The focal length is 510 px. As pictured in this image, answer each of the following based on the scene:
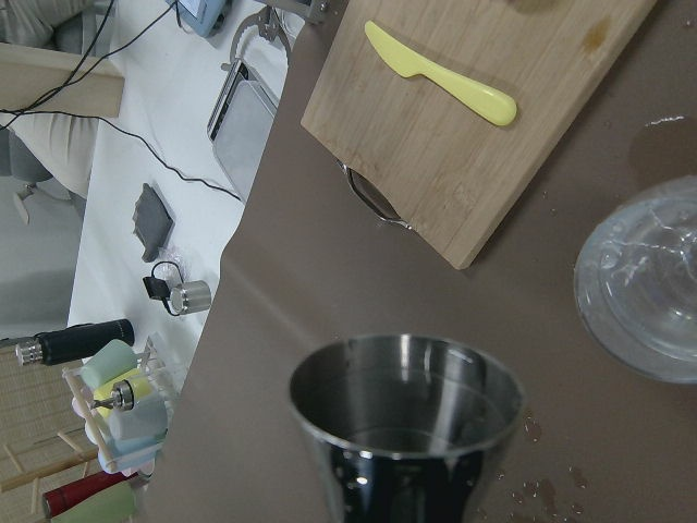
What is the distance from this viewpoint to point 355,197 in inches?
20.37

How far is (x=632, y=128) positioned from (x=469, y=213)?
127 millimetres

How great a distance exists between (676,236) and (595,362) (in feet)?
0.780

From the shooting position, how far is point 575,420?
0.391 m

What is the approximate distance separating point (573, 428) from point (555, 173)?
197 mm

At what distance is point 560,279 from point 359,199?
21.2 centimetres

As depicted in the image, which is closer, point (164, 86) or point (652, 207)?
point (652, 207)

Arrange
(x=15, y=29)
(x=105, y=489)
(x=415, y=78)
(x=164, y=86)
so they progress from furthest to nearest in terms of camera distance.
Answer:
(x=15, y=29)
(x=105, y=489)
(x=164, y=86)
(x=415, y=78)

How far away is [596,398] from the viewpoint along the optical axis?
1.243ft

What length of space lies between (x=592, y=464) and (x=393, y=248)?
24.5 cm

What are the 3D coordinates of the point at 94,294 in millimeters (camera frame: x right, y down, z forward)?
(-667, 79, 1324)

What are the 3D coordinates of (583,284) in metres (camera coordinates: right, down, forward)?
(0.085, 0.007, 0.184)

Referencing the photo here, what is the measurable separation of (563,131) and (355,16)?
22.4 cm

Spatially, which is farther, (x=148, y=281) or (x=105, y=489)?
(x=105, y=489)

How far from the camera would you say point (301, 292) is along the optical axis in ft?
1.951

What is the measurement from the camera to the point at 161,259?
3.400ft

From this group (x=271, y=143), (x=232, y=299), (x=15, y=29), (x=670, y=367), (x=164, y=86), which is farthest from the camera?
(x=15, y=29)

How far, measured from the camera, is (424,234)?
44.6 centimetres

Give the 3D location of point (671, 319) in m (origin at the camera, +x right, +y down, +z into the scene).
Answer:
(0.107, 0.018, 0.167)

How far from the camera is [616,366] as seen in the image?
36.6cm

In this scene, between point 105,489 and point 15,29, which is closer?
point 105,489

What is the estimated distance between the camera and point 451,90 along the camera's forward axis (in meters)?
0.404

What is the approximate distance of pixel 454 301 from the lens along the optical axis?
17.82 inches
